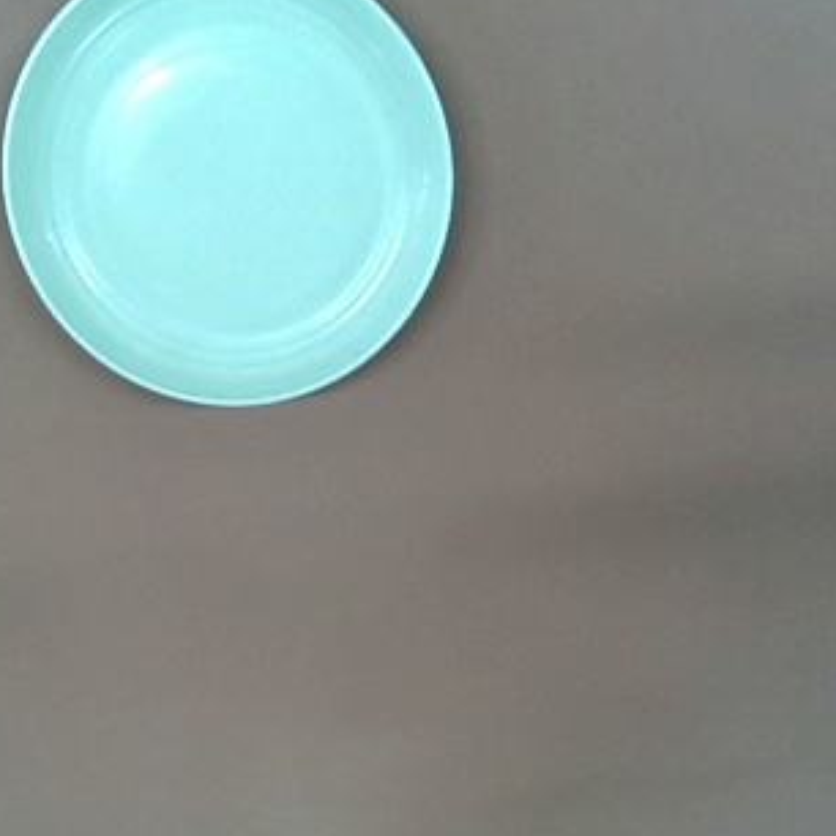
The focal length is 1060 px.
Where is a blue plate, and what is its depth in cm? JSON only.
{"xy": [233, 154], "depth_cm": 48.1}
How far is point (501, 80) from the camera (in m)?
0.473
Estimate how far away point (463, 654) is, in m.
0.574
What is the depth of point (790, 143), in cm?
48.2
